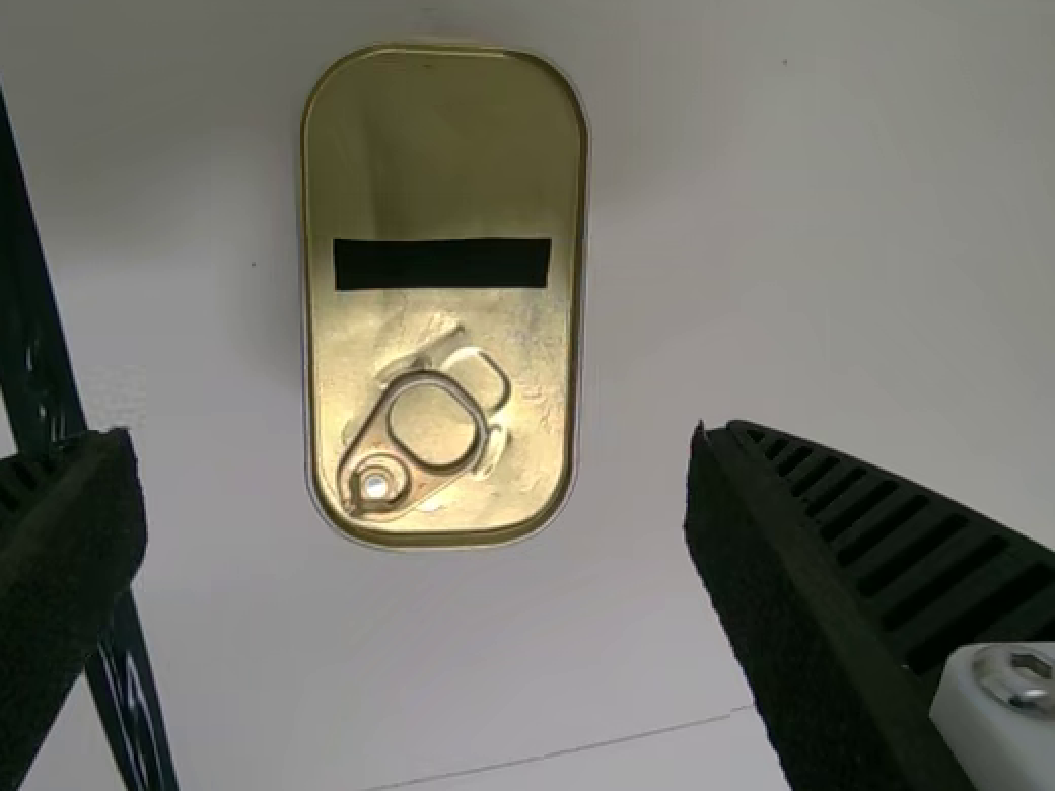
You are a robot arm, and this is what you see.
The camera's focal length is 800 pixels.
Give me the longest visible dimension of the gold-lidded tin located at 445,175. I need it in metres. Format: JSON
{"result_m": 0.101}
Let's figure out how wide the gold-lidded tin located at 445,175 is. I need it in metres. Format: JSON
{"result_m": 0.057}
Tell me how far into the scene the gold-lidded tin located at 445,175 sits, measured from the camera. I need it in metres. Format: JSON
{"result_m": 0.155}
